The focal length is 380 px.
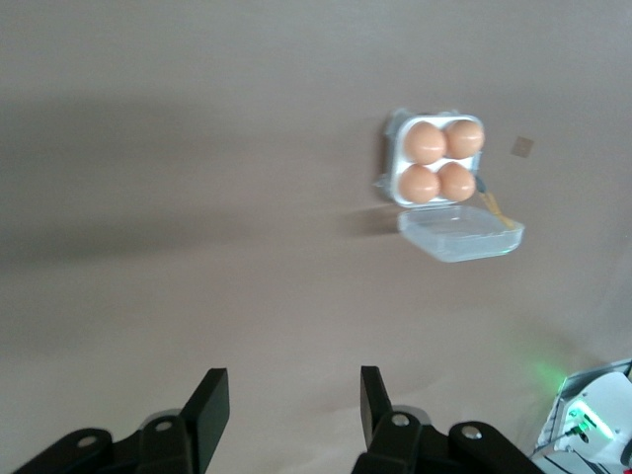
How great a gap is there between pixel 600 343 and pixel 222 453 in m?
0.739

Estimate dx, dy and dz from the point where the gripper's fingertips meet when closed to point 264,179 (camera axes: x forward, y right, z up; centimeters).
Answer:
(24.3, -4.8, 12.8)

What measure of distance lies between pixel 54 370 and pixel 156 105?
0.321 m

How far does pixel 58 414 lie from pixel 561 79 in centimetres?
73.2

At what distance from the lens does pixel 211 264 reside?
0.431 meters

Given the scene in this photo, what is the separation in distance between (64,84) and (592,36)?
56.5cm

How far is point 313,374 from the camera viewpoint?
0.554m

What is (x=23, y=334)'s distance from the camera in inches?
15.78

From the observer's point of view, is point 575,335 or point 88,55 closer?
point 88,55

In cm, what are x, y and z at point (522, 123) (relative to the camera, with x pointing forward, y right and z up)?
(47.4, 25.4, 14.6)

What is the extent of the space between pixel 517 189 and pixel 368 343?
11.77 inches

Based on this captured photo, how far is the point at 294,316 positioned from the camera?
49.8 cm

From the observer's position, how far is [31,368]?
16.56 inches

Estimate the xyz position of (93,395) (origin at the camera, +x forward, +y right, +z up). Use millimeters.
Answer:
(459, -273, -187)

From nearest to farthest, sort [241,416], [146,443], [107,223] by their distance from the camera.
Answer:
1. [146,443]
2. [107,223]
3. [241,416]

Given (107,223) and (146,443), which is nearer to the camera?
(146,443)

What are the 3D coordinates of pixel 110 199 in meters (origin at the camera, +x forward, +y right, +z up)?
(0.369, -0.203, 0.040)

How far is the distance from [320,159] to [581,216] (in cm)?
43.4

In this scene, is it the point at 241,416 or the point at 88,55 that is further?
the point at 241,416

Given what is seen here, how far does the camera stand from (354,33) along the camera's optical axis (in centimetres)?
37.0

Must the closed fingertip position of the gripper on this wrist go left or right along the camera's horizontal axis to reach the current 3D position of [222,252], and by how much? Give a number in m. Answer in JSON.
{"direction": "left", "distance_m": 0.098}

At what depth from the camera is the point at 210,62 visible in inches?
13.59

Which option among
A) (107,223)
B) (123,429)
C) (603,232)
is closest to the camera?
(107,223)

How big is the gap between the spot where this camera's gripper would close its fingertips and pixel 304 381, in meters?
0.416

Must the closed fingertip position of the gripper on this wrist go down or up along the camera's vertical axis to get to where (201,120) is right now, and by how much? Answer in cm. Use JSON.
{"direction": "up", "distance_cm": 17.7}

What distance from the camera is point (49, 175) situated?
34.5 centimetres

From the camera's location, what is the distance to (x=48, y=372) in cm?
42.9
